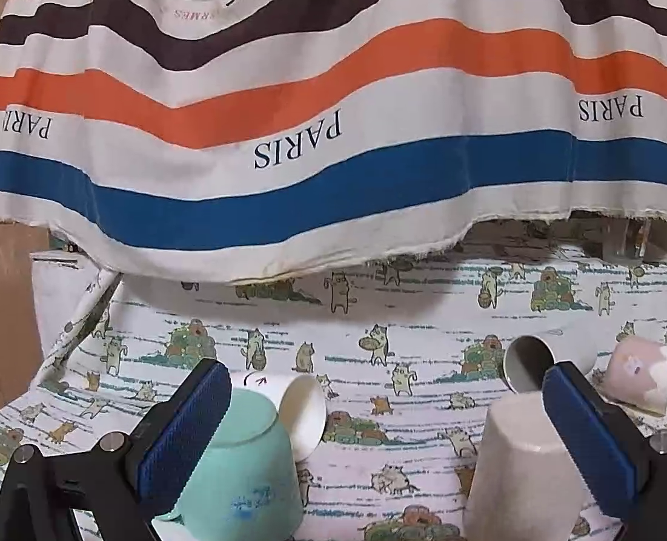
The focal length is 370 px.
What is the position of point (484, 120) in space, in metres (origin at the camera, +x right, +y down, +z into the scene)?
(0.181, -0.184, 0.401)

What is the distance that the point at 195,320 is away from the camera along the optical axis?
18.46 inches

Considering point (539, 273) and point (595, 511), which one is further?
point (539, 273)

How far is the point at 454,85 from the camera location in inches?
13.61

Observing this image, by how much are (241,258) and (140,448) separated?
0.339 meters

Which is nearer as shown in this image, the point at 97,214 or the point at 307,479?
the point at 307,479

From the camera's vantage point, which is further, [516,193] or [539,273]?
[539,273]

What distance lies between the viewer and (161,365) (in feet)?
1.477

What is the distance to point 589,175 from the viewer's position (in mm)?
454

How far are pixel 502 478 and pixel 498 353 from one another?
0.329 meters

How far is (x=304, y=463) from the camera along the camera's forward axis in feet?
0.950

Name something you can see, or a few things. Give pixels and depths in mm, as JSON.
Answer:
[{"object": "mint mug", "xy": [243, 474], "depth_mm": 183}, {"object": "striped cloth", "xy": [325, 92], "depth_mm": 403}, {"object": "white cup", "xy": [298, 409], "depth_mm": 336}, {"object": "beige cup", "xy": [525, 480], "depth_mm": 148}]

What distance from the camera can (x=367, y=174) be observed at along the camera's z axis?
0.354m

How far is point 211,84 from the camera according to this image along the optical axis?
0.424m

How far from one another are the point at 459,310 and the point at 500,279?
2.75 inches

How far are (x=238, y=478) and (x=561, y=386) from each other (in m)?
0.173

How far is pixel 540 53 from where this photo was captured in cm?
35.2

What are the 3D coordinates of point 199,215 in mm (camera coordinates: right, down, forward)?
(-159, -62, 415)
